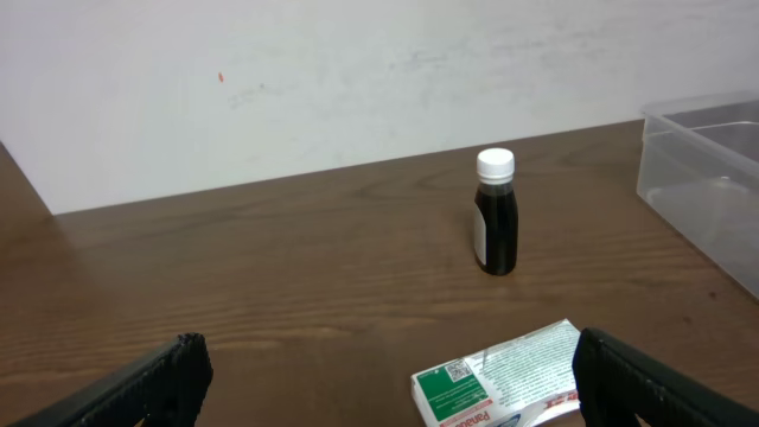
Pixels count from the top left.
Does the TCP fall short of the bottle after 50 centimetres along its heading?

no

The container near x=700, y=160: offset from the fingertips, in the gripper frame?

It's 27.4 centimetres right, 3.0 centimetres down and 24.4 centimetres forward.

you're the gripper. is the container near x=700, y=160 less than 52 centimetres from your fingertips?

yes

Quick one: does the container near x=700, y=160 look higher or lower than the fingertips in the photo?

In the photo, the container near x=700, y=160 appears higher than the fingertips.

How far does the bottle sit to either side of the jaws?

From here, 9.8 centimetres right.

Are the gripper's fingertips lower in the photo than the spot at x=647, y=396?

No.

